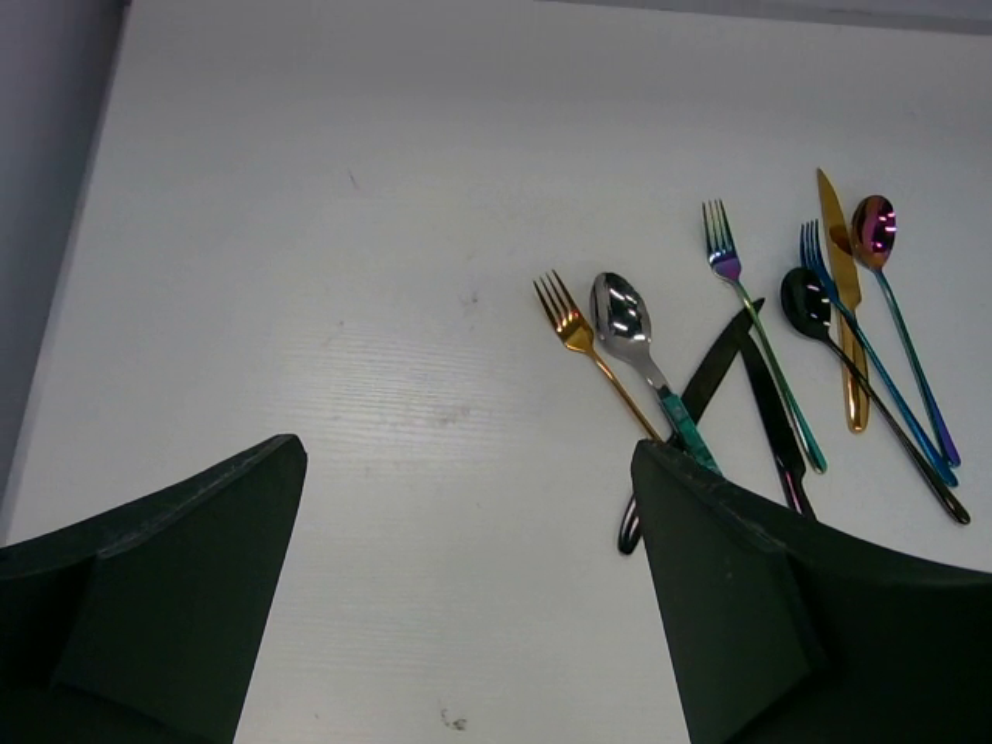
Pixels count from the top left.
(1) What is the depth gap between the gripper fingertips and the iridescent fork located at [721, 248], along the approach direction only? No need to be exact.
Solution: Roughly 28 cm.
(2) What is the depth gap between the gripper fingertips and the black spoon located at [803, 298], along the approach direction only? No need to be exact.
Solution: Roughly 24 cm.
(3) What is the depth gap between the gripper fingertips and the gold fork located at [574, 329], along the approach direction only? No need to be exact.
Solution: Roughly 22 cm.
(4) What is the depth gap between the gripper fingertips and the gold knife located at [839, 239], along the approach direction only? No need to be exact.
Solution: Roughly 30 cm.
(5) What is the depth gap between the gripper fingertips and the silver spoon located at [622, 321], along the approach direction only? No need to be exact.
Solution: Roughly 21 cm.
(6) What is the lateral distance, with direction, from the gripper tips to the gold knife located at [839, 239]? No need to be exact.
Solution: Best guess: 27 cm right.
